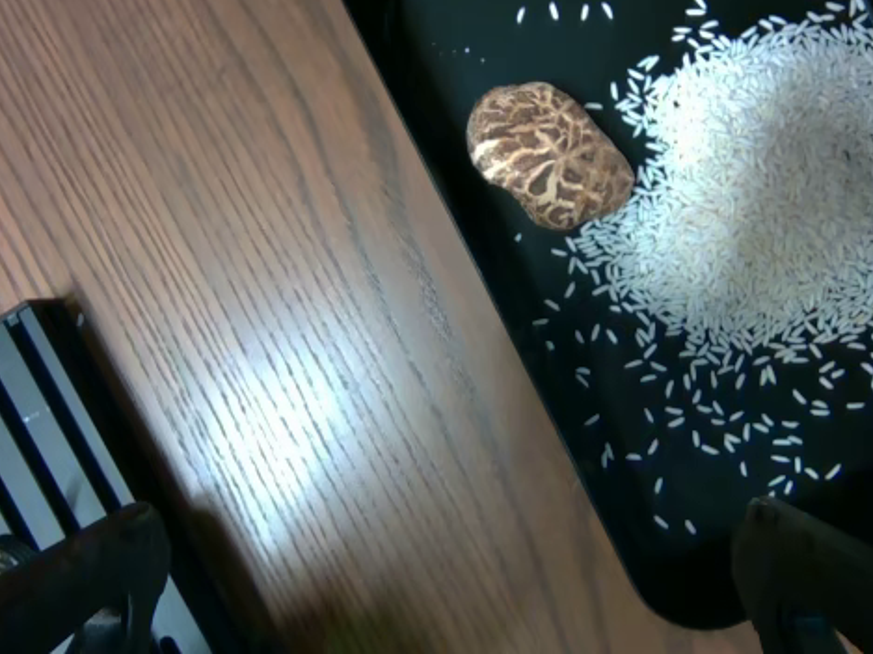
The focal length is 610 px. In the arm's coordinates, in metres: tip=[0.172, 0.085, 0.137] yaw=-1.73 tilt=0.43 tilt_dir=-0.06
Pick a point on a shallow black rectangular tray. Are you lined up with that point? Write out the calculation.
Shallow black rectangular tray: at (453, 49)
Going straight down, the gripper lands at: (465, 390)
Gap right in the image ≈ -0.007 m
Gap up in the image ≈ 0.136 m
Image right, in the arm's axes = (cos(yaw), sin(yaw)) = (cos(-1.73), sin(-1.73)) = (-0.159, -0.987)
Image up, in the arm's axes = (-sin(yaw), cos(yaw)) = (0.987, -0.159)
Move = gap right · image right + gap up · image up = -0.007 · (-0.159, -0.987) + 0.136 · (0.987, -0.159) = (0.135, -0.015) m
Goal = tip + move = (0.172, 0.085) + (0.135, -0.015) = (0.307, 0.070) m
Distance to move = √(0.135² + (-0.015)²) = 0.136 m
Lined up (within 0.02 m)? 0.136 ≥ 0.02, so no
